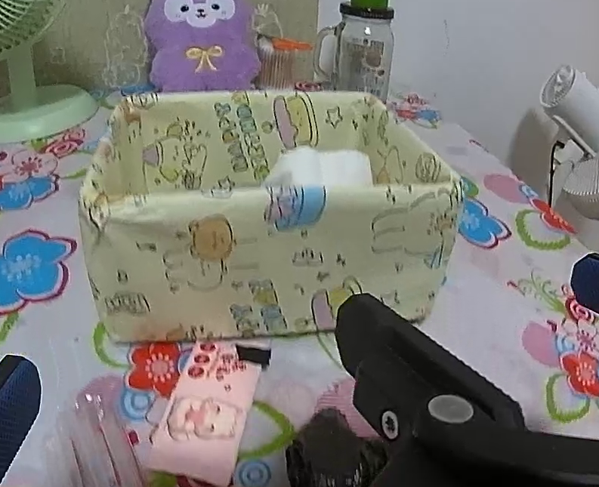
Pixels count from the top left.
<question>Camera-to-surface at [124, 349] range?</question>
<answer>Somewhere near 24.6 centimeters.</answer>
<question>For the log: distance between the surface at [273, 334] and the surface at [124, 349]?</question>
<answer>It comes to 8.5 centimeters.</answer>
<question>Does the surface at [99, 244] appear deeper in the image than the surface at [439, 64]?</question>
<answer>no</answer>
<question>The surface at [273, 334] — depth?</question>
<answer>Approximately 26.1 centimeters.</answer>
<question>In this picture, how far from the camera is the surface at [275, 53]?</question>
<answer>Its depth is about 58.3 centimeters.</answer>
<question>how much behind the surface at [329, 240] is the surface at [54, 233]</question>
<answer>Just about 9.9 centimeters.</answer>
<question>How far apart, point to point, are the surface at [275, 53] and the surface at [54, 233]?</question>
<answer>The distance is about 39.1 centimeters.</answer>
